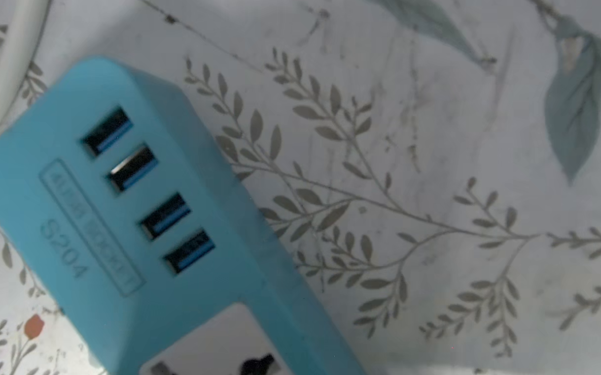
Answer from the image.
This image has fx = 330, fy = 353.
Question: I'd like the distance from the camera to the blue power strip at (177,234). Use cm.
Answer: 7.3 centimeters

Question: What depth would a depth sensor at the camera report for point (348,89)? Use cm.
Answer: 10.2 centimeters

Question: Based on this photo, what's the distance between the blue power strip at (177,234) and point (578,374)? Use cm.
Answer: 12.8 centimeters

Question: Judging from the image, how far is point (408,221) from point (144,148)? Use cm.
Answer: 7.7 centimeters

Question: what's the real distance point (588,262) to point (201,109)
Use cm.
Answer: 12.4 centimeters

